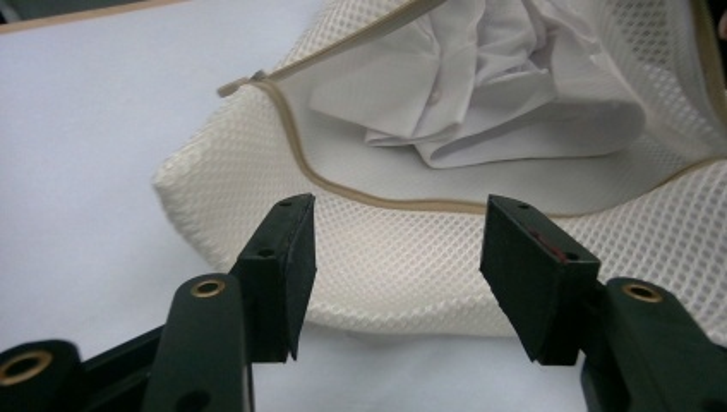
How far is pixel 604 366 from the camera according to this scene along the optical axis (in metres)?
0.061

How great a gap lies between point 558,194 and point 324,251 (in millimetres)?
138

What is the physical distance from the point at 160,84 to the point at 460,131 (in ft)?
0.752

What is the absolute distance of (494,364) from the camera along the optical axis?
0.152 m

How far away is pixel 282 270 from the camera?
71 millimetres

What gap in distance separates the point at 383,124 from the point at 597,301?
0.162m

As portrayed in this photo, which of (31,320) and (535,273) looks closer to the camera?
(535,273)

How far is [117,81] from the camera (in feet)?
0.931

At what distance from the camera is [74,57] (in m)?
0.304

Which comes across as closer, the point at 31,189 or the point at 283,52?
the point at 31,189

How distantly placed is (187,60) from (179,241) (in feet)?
0.663

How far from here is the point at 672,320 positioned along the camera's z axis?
0.058 metres

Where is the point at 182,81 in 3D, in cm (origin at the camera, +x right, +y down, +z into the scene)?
(-14.1, -9.7, 29.0)

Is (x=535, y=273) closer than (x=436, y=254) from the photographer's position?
Yes

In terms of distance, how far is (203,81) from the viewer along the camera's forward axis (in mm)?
293

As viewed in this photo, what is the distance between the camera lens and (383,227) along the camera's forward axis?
178 mm

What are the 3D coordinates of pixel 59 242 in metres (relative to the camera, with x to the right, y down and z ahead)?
(-0.147, 0.018, 0.179)

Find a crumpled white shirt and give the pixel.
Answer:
(489,103)
